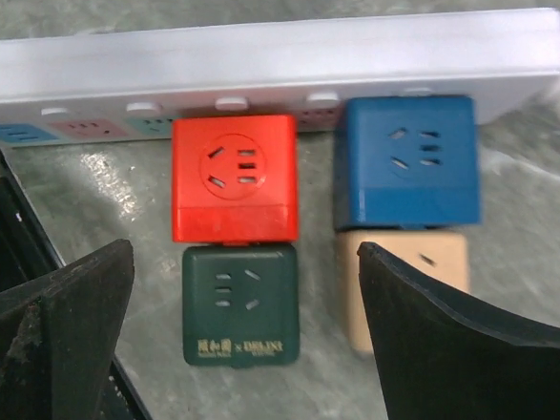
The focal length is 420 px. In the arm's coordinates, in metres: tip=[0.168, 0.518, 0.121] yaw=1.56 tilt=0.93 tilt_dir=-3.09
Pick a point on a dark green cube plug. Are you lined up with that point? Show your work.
Dark green cube plug: at (239, 280)
Where the gripper would land if it went straight down: (254, 243)
Offset right in the image ~ -0.008 m
Offset up in the image ~ -0.018 m
Image right, in the arm's axes = (cos(yaw), sin(yaw)) = (cos(1.56), sin(1.56)) = (0.011, 1.000)
Image up, in the arm's axes = (-sin(yaw), cos(yaw)) = (-1.000, 0.011)
Move = offset right * image right + offset up * image up = -0.008 * (0.011, 1.000) + (-0.018) * (-1.000, 0.011) = (0.018, -0.008) m
New position = tip + move = (0.168, 0.518) + (0.018, -0.008) = (0.186, 0.510) m
Distance to move = sqrt(0.018**2 + (-0.008)**2) = 0.01970 m
Lined up (within 0.02 m)? 0.01970 < 0.02, so yes
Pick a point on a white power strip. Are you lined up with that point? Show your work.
White power strip: at (82, 89)
Where the gripper would land if it went straight down: (254, 243)
Offset right in the image ~ -0.074 m
Offset up in the image ~ 0.067 m
Image right, in the arm's axes = (cos(yaw), sin(yaw)) = (cos(1.56), sin(1.56)) = (0.011, 1.000)
Image up, in the arm's axes = (-sin(yaw), cos(yaw)) = (-1.000, 0.011)
Move = offset right * image right + offset up * image up = -0.074 * (0.011, 1.000) + 0.067 * (-1.000, 0.011) = (-0.068, -0.073) m
New position = tip + move = (0.168, 0.518) + (-0.068, -0.073) = (0.100, 0.445) m
Distance to move = sqrt((-0.068)**2 + (-0.073)**2) = 0.100 m
Lined up (within 0.02 m)? 0.100 >= 0.02, so no
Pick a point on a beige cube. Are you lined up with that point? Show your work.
Beige cube: at (430, 249)
Where the gripper would land if it went straight down: (254, 243)
Offset right in the image ~ 0.081 m
Offset up in the image ~ -0.003 m
Image right, in the arm's axes = (cos(yaw), sin(yaw)) = (cos(1.56), sin(1.56)) = (0.011, 1.000)
Image up, in the arm's axes = (-sin(yaw), cos(yaw)) = (-1.000, 0.011)
Move = offset right * image right + offset up * image up = 0.081 * (0.011, 1.000) + (-0.003) * (-1.000, 0.011) = (0.004, 0.081) m
New position = tip + move = (0.168, 0.518) + (0.004, 0.081) = (0.172, 0.599) m
Distance to move = sqrt(0.004**2 + 0.081**2) = 0.081 m
Lined up (within 0.02 m)? 0.081 >= 0.02, so no
